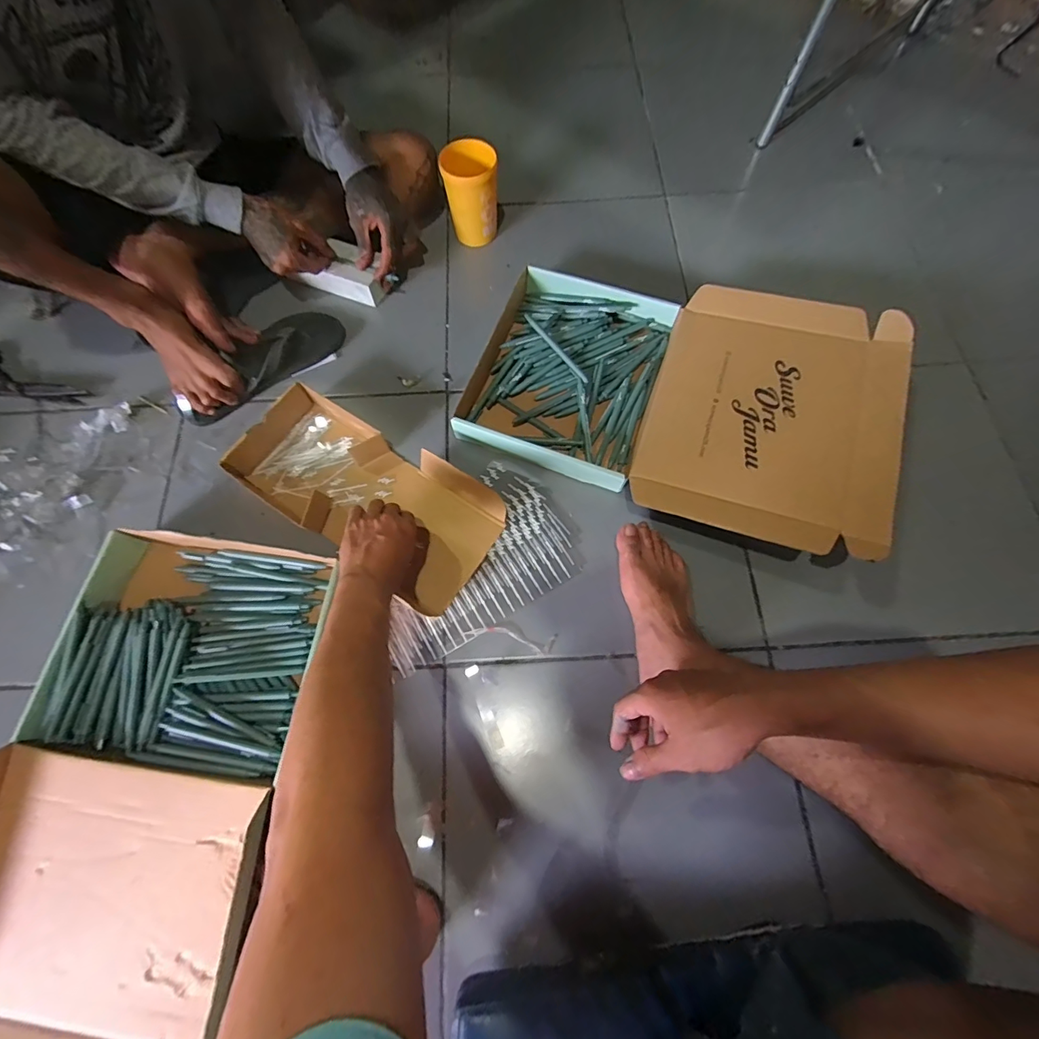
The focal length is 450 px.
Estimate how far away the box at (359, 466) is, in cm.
62.4
